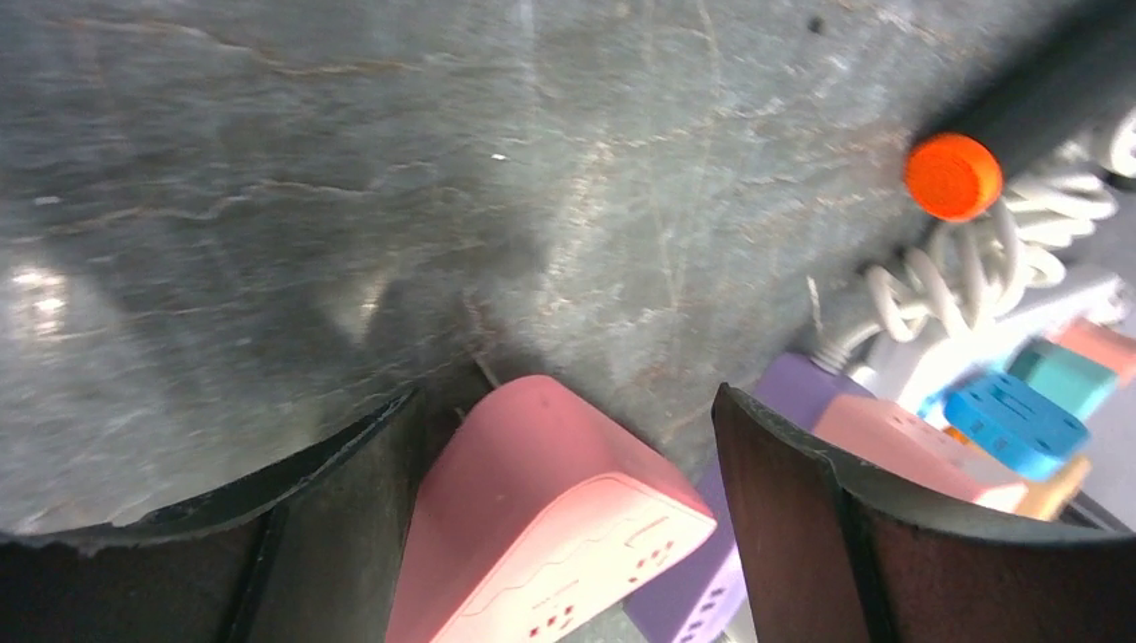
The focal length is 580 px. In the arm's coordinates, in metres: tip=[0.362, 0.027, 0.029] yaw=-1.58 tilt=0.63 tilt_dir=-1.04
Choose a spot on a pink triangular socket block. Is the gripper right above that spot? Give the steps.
Pink triangular socket block: pixel (557, 516)
Spot straight below the gripper: (569, 395)
Error right in the picture: about -0.020 m
Error up in the picture: about -0.004 m
Picture right, in the arm's axes = (cos(yaw), sin(yaw)) = (cos(-1.58), sin(-1.58)) = (-0.009, -1.000)
Picture up, in the arm's axes = (-sin(yaw), cos(yaw)) = (1.000, -0.009)
Move = error right * picture right + error up * picture up = -0.020 * (-0.009, -1.000) + (-0.004) * (1.000, -0.009) = (-0.004, 0.020) m
Target = tip + move = (0.362, 0.027) + (-0.004, 0.020) = (0.358, 0.047) m
Distance to move = sqrt((-0.004)^2 + 0.020^2) = 0.02040 m
Lined up (within 0.02 m)? 0.02040 >= 0.02, so no
